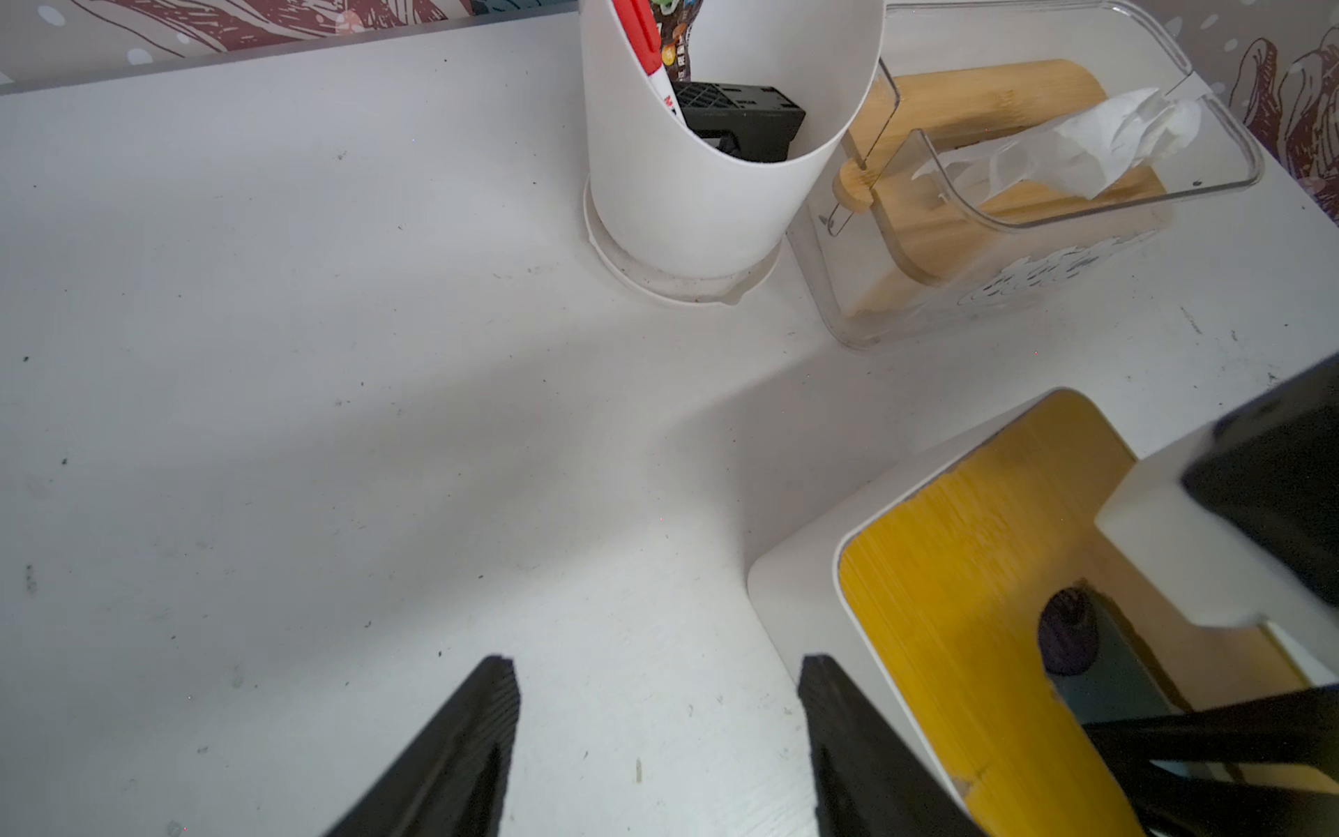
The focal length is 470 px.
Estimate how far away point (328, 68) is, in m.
0.293
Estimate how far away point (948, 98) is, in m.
0.245
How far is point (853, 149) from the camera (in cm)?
22.7
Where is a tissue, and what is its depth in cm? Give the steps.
Position in the image: (1076, 152)
Edge pixels: (1064, 116), (1091, 198)
Apparent size = sqrt((1091 - 1064)**2 + (198 - 116)**2) = 86 px
Actual size ~ 3.0 cm
Depth = focal length * actual size / apparent size = 470 * 3.0 / 86 = 16.4 cm
